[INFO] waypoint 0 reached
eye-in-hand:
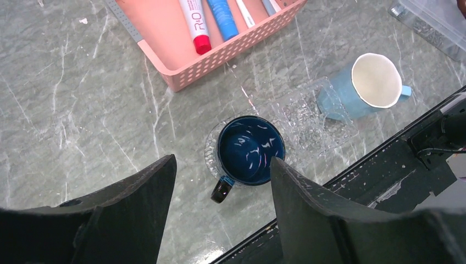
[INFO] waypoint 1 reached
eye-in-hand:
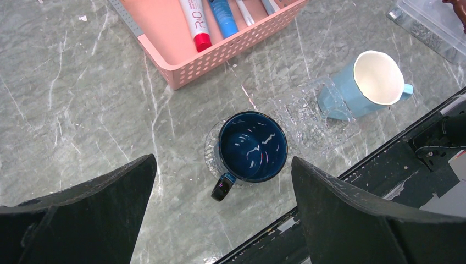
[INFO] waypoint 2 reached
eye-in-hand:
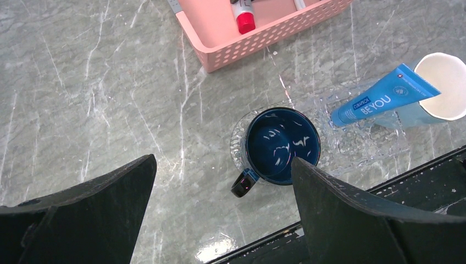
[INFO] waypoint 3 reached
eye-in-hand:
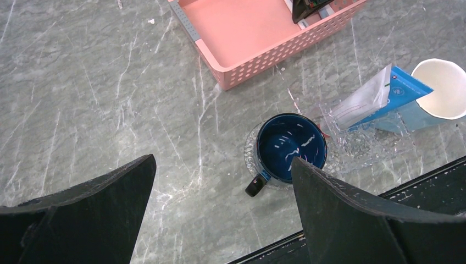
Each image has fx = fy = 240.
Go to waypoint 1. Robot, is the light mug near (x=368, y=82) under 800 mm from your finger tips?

Yes.

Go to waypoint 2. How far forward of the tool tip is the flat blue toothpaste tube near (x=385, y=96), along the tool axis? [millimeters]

Around 118 mm.

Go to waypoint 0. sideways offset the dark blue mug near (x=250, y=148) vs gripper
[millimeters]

Right 33 mm.

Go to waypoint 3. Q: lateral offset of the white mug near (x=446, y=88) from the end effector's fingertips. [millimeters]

Right 298 mm.

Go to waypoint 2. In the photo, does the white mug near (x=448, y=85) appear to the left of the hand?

No.

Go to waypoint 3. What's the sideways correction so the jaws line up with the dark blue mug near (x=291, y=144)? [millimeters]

Right 97 mm.

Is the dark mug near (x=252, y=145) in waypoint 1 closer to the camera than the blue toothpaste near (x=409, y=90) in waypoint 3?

No.

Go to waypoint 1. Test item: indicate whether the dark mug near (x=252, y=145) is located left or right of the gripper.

Right.

